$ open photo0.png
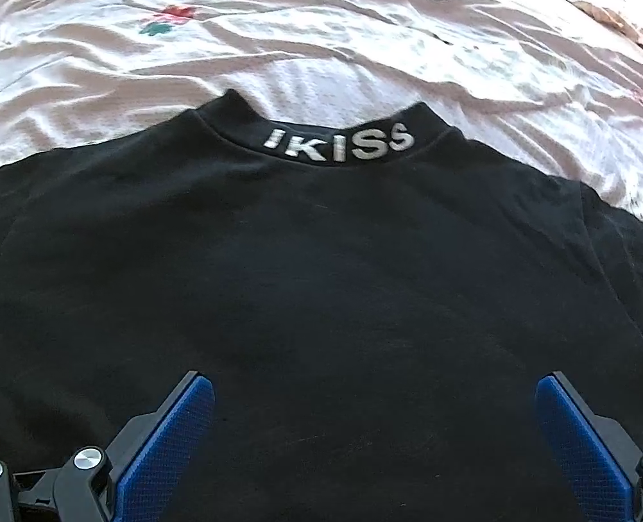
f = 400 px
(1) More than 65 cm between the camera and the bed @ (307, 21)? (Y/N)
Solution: N
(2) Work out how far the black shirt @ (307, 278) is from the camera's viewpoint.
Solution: ~18.8 cm
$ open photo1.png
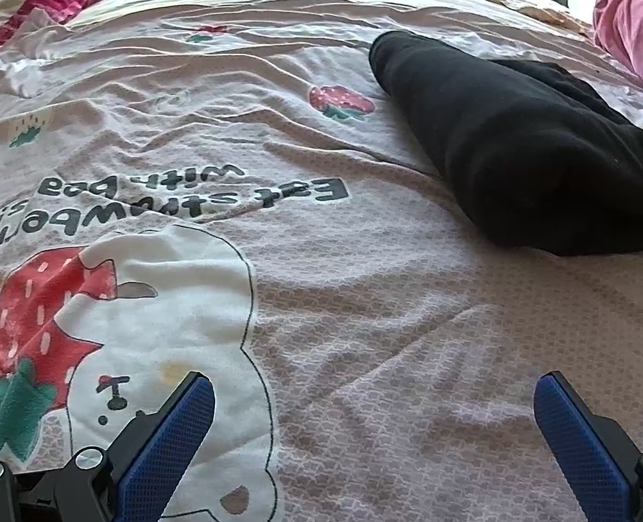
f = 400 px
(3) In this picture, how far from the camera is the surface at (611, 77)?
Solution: ~47.9 cm
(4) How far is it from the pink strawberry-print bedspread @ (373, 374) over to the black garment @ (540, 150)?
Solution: ~11.5 cm
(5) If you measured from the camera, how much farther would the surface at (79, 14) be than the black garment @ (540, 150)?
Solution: ~55.6 cm
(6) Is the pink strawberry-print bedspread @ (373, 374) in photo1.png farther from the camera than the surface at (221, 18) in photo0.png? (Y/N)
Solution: N
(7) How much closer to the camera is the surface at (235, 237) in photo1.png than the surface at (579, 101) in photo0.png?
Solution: 12.9 cm
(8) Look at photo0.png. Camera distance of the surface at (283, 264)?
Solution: ~19.2 cm
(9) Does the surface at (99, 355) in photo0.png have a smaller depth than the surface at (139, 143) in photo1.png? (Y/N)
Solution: Y
